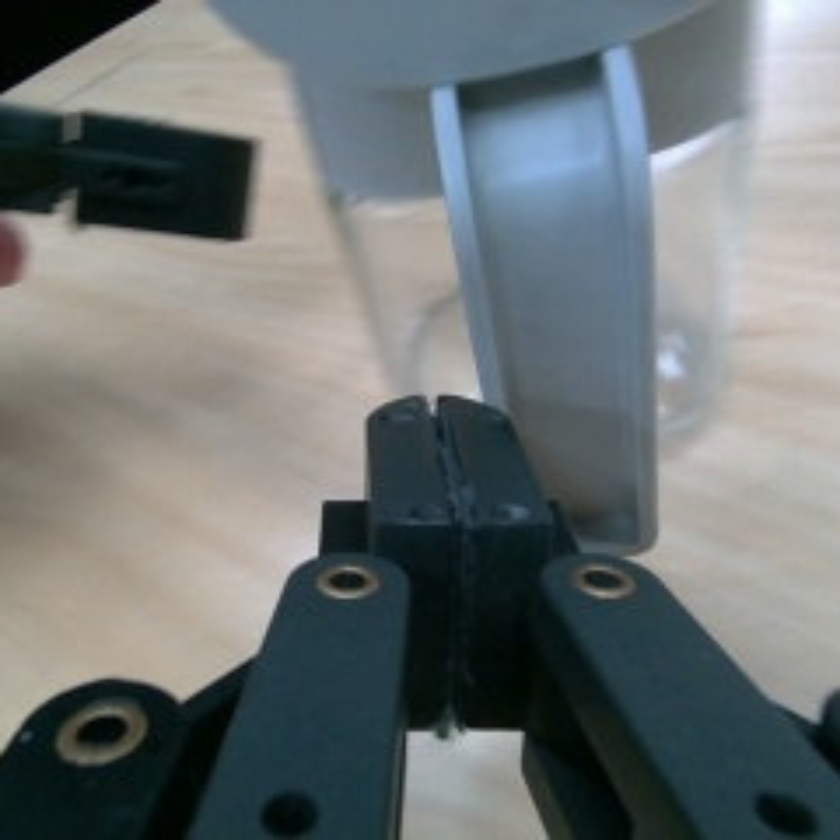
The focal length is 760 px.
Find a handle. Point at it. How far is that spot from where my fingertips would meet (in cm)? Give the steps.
Where the fingertips would meet: pixel (429, 463), depth ≈ 11.2 cm
Handle: pixel (544, 148), depth ≈ 9.5 cm
Ahead = object depth − fingertip depth = 9.5 − 11.2 = -1.7 cm
Right of the fingertips ≈ 1.3 cm
Down from the fingertips ≈ -4.0 cm
Distance = √(ahead² + right² + down²) = √((-1.7)² + 1.3² + (-4.0)²) = 4.5 cm
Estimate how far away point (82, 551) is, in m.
0.18
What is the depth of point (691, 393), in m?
0.16
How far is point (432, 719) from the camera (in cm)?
8.2
